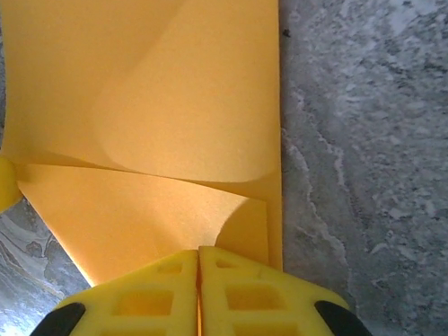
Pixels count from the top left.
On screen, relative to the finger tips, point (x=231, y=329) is lower.
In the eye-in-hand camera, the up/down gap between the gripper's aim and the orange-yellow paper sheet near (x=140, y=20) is 59 mm up.
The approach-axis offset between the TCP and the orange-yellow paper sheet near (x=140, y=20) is 26 mm.
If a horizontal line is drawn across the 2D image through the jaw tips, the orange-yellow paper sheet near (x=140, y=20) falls above it.
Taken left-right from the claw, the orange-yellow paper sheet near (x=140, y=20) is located 16 mm to the left.
